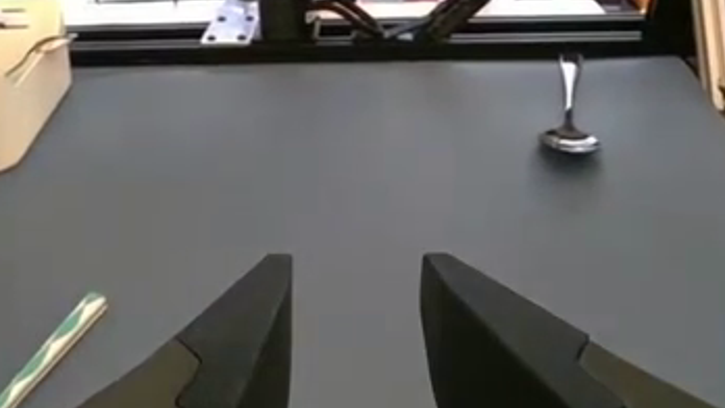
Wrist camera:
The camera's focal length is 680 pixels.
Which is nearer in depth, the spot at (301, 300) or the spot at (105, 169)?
The spot at (301, 300).

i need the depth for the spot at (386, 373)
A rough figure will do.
About 34 centimeters.

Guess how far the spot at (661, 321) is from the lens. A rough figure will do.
About 38 centimeters.

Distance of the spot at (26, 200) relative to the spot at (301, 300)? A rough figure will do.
About 22 centimeters.

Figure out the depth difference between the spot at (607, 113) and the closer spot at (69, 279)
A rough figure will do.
About 17 centimeters.

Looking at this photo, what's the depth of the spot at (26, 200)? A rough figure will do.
About 46 centimeters.

